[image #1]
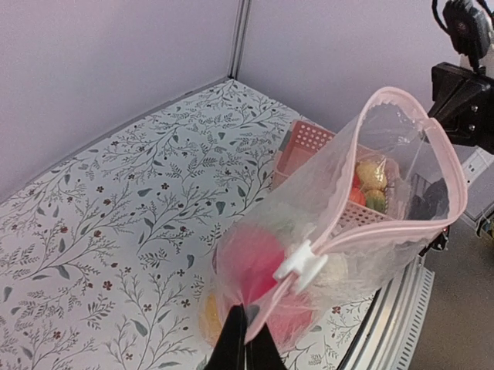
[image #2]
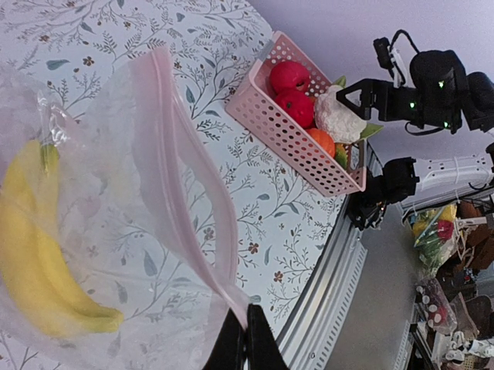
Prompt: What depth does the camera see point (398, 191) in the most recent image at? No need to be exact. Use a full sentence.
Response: Point (398, 191) in the most recent image appears at a camera distance of 500 millimetres.

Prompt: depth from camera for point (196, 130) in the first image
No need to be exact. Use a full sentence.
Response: The estimated depth of point (196, 130) in the first image from the camera is 670 millimetres.

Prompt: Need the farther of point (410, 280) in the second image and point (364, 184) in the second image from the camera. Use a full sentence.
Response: Between point (364, 184) in the second image and point (410, 280) in the second image, the one that lies farther from the camera is point (410, 280) in the second image.

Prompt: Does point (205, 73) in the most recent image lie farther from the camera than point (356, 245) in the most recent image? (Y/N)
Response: N

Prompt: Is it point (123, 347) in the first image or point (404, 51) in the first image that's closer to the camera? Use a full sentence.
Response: For point (123, 347) in the first image versus point (404, 51) in the first image, closer to the camera is point (123, 347) in the first image.

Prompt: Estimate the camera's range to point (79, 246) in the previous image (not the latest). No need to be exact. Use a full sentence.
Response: Judging by eye, point (79, 246) in the previous image (not the latest) is 408 millimetres from the camera.

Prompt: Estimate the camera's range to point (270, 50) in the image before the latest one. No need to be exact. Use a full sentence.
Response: From the lens, point (270, 50) in the image before the latest one is about 810 millimetres away.

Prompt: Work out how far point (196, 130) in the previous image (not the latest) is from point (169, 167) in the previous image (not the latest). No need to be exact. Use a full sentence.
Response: From point (196, 130) in the previous image (not the latest) to point (169, 167) in the previous image (not the latest) it is 149 millimetres.

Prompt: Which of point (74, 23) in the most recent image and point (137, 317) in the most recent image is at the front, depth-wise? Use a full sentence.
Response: Weighing point (74, 23) in the most recent image against point (137, 317) in the most recent image for camera distance, the nearer is point (137, 317) in the most recent image.

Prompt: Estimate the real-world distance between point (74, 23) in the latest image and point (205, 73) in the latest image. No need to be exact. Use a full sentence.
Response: A straight line from point (74, 23) in the latest image to point (205, 73) in the latest image would be 233 millimetres long.

